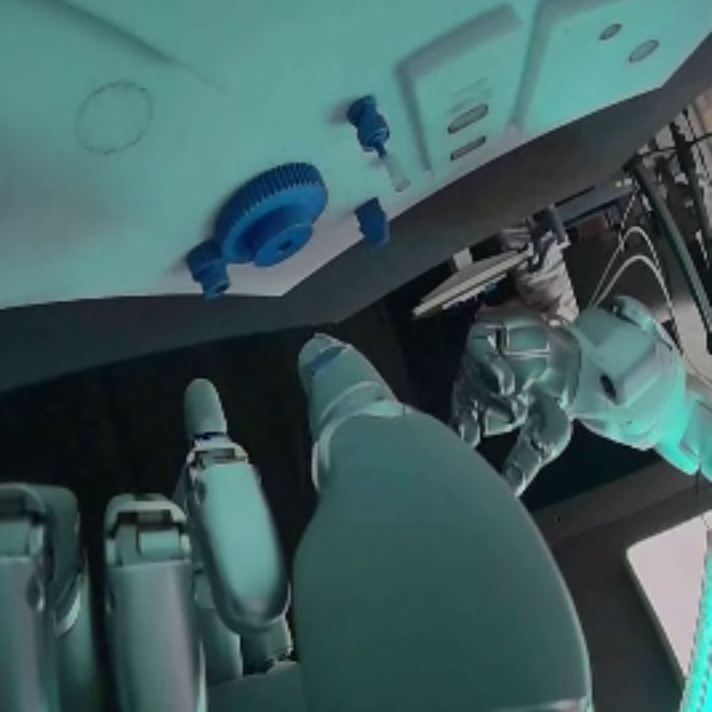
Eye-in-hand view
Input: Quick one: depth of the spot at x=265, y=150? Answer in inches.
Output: Approximately 5.6 inches.
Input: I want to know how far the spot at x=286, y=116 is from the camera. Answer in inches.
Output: The depth is 5.1 inches.
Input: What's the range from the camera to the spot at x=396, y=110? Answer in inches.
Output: Roughly 6.4 inches.
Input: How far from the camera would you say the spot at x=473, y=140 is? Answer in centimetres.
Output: Depth: 21.2 centimetres.
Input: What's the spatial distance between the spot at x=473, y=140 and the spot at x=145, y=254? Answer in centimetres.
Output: roughly 19.3 centimetres
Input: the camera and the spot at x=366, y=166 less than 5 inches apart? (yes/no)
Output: No
